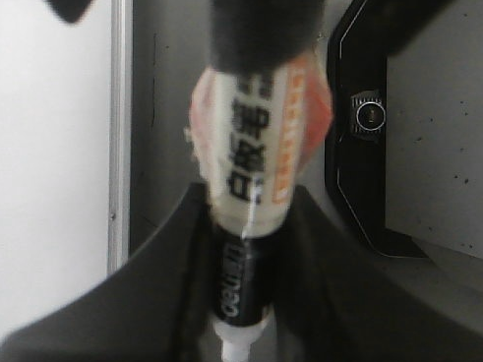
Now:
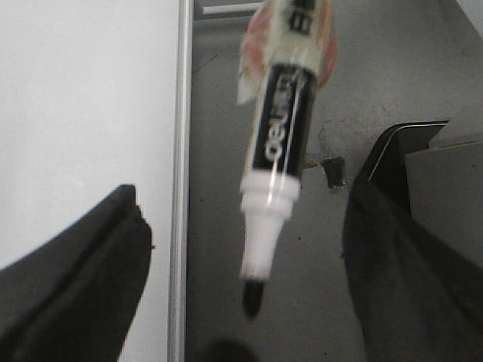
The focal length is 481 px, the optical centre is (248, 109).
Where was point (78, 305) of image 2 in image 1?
on the gripper
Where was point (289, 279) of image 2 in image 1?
hidden
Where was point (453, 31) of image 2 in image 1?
out of view
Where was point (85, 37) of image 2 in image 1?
out of view
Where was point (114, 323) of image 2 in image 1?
on the gripper
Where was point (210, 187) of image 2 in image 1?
[176, 35]
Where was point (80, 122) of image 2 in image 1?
out of view
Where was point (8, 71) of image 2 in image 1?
out of view
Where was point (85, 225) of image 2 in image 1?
on the gripper
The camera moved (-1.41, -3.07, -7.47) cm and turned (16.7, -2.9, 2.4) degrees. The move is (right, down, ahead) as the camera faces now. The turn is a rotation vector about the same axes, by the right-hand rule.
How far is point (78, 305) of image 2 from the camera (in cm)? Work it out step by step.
Same point in image 1: it moves with the camera, so can't triangulate
Depth by eye ~ 7.9 cm
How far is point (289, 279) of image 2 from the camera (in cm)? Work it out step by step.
Same point in image 1: hidden, so can't triangulate
Depth by eye ~ 106.4 cm
